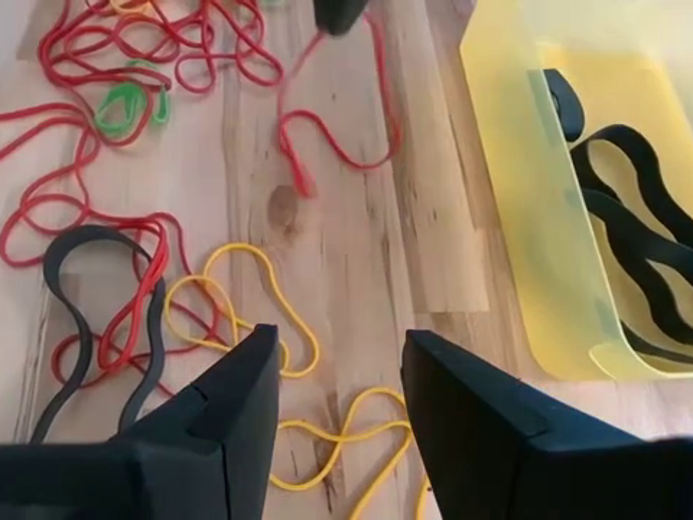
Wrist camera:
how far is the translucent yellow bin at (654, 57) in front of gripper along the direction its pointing Estimated 28 cm.
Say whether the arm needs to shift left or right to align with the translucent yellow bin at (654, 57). Right, no doubt.
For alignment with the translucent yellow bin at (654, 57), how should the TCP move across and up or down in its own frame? Move the gripper 25 cm to the right and 8 cm up.
